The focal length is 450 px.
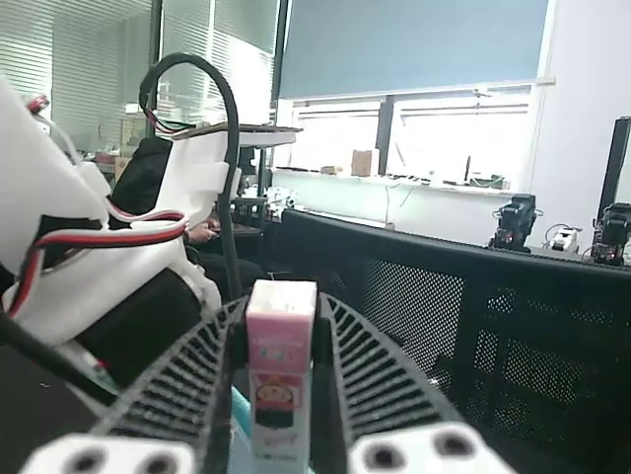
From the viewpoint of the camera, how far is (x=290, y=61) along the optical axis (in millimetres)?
3397

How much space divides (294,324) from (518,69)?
2.637 m

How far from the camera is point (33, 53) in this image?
8.505 ft

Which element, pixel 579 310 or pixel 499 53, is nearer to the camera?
pixel 579 310

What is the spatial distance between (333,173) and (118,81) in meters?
1.535

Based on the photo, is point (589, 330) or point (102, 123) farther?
point (102, 123)

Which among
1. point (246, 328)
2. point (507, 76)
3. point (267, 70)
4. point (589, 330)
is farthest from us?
point (267, 70)

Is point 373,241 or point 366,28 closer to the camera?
point 373,241

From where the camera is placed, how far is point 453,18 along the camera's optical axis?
254.2cm

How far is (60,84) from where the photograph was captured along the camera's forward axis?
2.684 metres

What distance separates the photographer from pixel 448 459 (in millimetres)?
73

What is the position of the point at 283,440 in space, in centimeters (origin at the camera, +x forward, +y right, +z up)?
(13.5, -0.8, -6.2)

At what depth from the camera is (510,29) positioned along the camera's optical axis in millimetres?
2356

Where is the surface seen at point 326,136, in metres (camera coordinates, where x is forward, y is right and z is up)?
(3.303, 0.123, 0.718)

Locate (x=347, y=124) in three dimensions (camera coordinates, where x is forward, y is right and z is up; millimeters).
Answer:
(3169, 264, 773)

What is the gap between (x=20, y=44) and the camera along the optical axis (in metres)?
2.558

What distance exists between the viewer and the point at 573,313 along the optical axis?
0.435m

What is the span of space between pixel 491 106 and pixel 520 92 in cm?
15.8

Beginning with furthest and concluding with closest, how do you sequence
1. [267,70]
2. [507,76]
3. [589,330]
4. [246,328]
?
[267,70]
[507,76]
[589,330]
[246,328]

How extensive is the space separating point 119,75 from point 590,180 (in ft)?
8.975

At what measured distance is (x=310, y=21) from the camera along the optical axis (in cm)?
322.4

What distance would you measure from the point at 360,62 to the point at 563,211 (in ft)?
5.167

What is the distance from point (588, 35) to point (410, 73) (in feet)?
3.105
